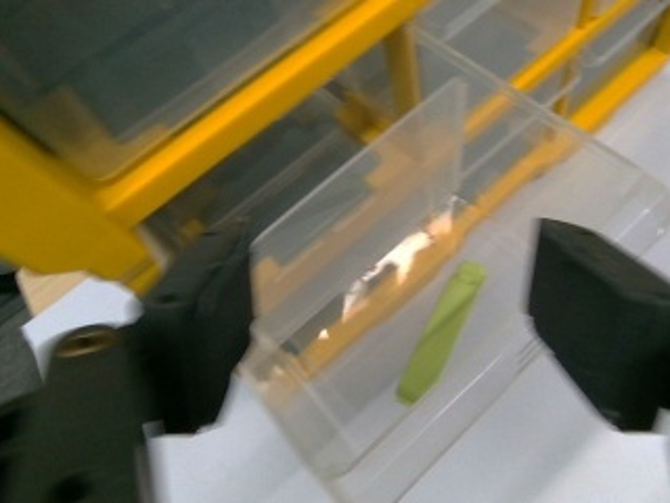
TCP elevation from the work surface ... 21.0 cm.
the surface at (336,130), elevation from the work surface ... 12.0 cm.
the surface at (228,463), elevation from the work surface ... 0.0 cm.
